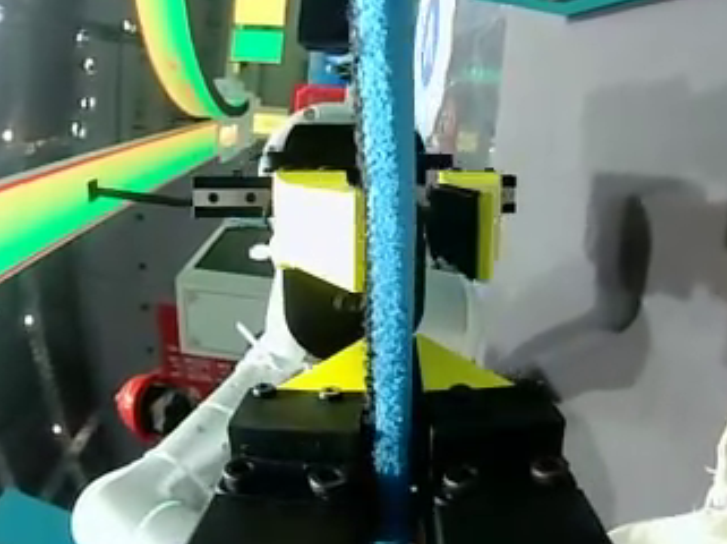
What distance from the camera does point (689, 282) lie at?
336mm

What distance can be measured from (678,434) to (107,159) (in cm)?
780.3

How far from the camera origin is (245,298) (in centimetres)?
552.0

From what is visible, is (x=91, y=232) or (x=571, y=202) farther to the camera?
(x=91, y=232)

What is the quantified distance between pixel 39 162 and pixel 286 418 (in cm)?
716.7

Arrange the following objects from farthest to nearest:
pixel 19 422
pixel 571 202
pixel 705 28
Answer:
pixel 19 422 > pixel 571 202 > pixel 705 28

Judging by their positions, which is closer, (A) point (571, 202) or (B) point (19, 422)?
(A) point (571, 202)

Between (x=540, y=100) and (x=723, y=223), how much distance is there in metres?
0.418

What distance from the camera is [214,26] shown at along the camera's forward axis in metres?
6.994

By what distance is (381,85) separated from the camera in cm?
6.2

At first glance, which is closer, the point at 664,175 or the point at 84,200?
the point at 664,175

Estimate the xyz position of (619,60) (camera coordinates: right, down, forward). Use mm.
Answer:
(277, -217, 427)

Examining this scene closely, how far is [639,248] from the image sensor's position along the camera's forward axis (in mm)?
413

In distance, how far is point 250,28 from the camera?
6980 millimetres

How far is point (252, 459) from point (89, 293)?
812.9 cm

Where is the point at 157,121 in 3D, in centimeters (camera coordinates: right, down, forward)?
(-369.7, -249.5, 765.9)

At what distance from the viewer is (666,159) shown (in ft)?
1.192

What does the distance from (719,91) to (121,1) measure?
818.1cm

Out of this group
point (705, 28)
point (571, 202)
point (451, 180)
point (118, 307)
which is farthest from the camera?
point (118, 307)

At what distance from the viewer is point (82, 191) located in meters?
6.291

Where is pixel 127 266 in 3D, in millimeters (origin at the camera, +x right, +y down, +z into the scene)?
(-3839, 66, 7233)

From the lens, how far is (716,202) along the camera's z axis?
300 millimetres

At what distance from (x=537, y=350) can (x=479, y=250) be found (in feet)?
1.703
